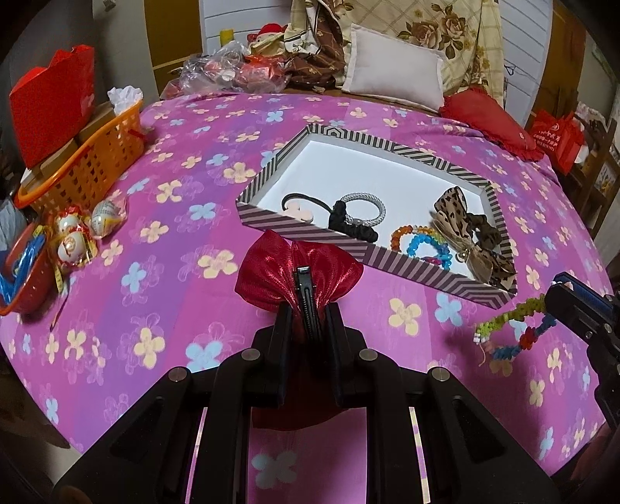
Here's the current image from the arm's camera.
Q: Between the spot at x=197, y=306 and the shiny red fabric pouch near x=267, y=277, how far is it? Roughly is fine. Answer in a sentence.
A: The distance is about 0.13m.
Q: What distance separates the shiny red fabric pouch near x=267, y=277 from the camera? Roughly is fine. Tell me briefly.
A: About 0.12m from the camera.
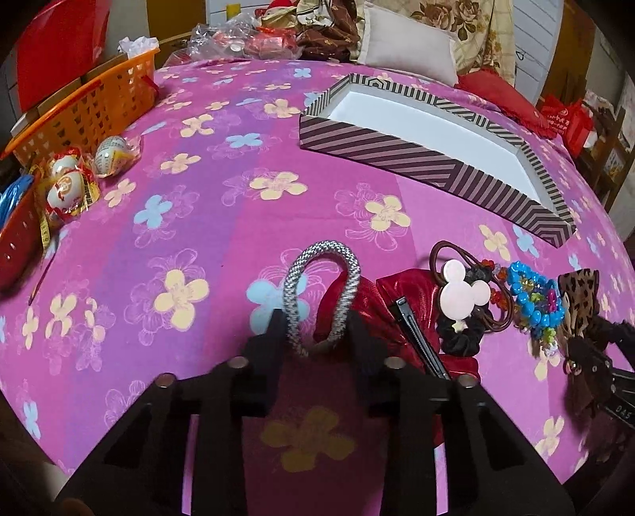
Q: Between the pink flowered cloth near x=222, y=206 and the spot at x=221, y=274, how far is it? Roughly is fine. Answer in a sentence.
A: The distance is about 0.06m.
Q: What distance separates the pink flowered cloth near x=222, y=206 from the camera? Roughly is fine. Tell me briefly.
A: About 0.18m from the camera.
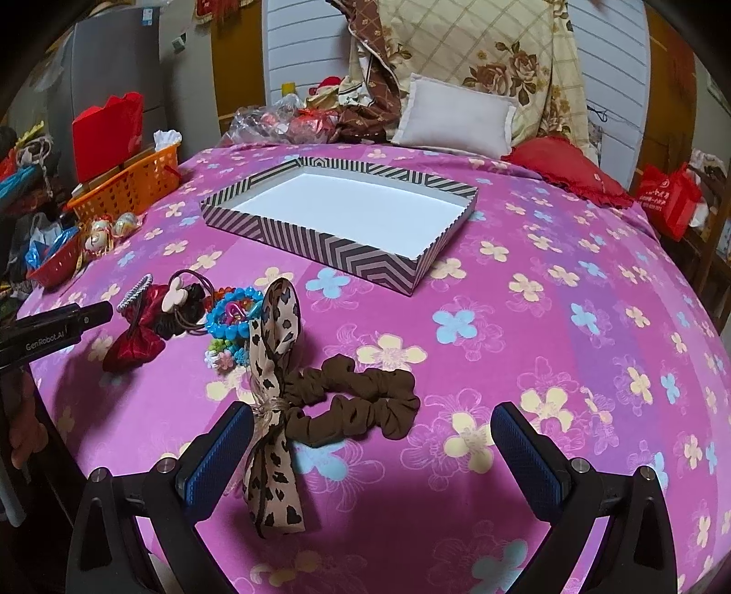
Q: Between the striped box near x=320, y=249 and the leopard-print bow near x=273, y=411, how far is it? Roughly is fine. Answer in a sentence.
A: The distance is about 0.16m.
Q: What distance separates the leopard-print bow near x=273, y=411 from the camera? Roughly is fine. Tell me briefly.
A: About 0.15m from the camera.
